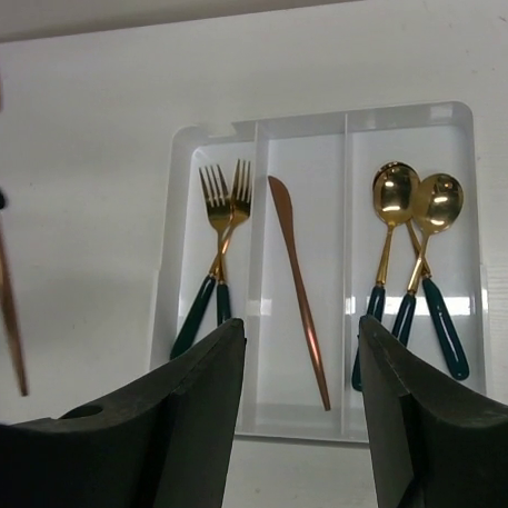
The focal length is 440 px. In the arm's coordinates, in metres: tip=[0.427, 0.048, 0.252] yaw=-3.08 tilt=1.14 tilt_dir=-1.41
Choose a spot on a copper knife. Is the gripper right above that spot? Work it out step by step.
Copper knife: pixel (299, 284)
Spot straight below the gripper: (369, 360)
Error right in the image ≈ -0.056 m
Error up in the image ≈ 0.066 m
Image right, in the arm's axes = (cos(yaw), sin(yaw)) = (cos(-3.08), sin(-3.08)) = (-0.998, -0.062)
Image up, in the arm's axes = (-sin(yaw), cos(yaw)) = (0.062, -0.998)
Move = error right × image right + error up × image up = -0.056 × (-0.998, -0.062) + 0.066 × (0.062, -0.998) = (0.060, -0.062) m
Target = tip + move = (0.427, 0.048) + (0.060, -0.062) = (0.487, -0.014) m
Length of the move = √(0.060² + (-0.062)²) = 0.086 m
Lined up (within 0.02 m)? 0.086 ≥ 0.02, so no
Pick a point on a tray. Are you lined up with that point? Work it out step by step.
Tray: pixel (354, 116)
Spot straight below the gripper: (369, 360)
Error right in the image ≈ 0.000 m
Error up in the image ≈ 0.205 m
Image right, in the arm's axes = (cos(yaw), sin(yaw)) = (cos(-3.08), sin(-3.08)) = (-0.998, -0.062)
Image up, in the arm's axes = (-sin(yaw), cos(yaw)) = (0.062, -0.998)
Move = error right × image right + error up × image up = 0.000 × (-0.998, -0.062) + 0.205 × (0.062, -0.998) = (0.013, -0.205) m
Target = tip + move = (0.427, 0.048) + (0.013, -0.205) = (0.440, -0.157) m
Length of the move = √(0.013² + (-0.205)²) = 0.205 m
Lined up (within 0.02 m)? 0.205 ≥ 0.02, so no
